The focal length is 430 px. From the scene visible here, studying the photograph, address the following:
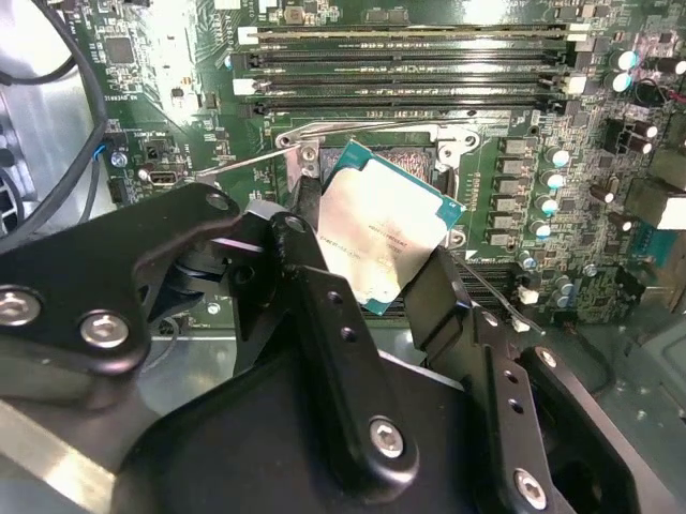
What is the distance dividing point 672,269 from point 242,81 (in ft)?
0.81

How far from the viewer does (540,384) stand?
0.11m

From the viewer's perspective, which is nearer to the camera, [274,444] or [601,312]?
[274,444]

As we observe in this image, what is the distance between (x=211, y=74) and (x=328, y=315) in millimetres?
171

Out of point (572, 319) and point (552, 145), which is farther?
point (572, 319)

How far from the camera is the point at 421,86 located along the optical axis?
205 mm

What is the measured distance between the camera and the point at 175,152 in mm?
223

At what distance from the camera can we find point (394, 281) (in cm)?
15.4

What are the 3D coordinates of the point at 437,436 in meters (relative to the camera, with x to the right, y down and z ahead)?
(0.018, 0.033, 0.077)

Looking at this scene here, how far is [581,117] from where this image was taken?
0.702ft

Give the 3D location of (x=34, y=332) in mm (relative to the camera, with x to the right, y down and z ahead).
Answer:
(-40, 10, 55)

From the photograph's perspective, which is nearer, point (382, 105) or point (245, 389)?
point (245, 389)

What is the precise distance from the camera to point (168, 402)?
22.6cm

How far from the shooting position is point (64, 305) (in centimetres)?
6.0

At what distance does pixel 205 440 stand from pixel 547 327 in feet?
0.89

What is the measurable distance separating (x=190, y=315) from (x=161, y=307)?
0.19 meters

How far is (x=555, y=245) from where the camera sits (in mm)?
249

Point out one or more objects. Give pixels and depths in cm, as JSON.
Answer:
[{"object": "cpu", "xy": [376, 229], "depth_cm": 14.4}]
